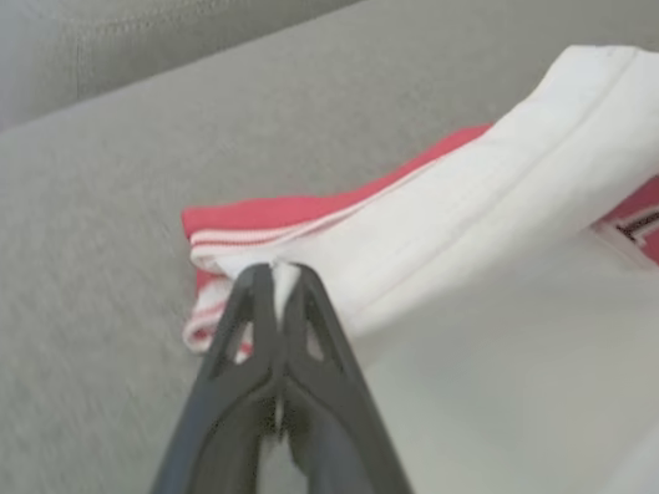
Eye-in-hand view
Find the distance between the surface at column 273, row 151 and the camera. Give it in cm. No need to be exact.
~25 cm.
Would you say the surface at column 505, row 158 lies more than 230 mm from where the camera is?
No.
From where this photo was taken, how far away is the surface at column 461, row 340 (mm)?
~176 mm.
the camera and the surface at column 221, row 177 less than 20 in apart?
Yes.
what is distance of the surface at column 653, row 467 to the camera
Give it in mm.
~153 mm.
